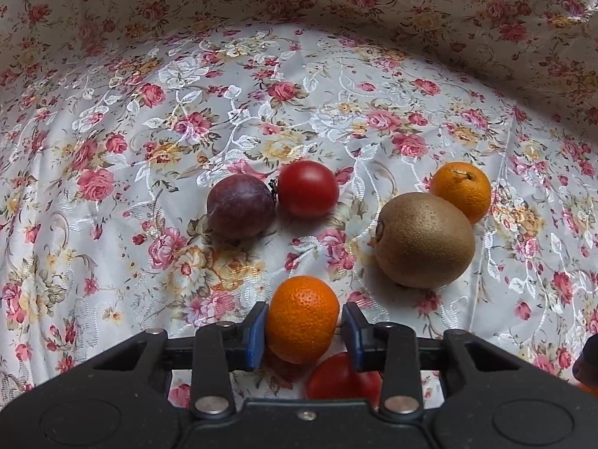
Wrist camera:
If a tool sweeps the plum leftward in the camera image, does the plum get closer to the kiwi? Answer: No.
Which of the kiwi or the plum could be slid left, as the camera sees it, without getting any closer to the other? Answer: The plum.
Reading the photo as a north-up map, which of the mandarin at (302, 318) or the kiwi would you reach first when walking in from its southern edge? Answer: The mandarin.
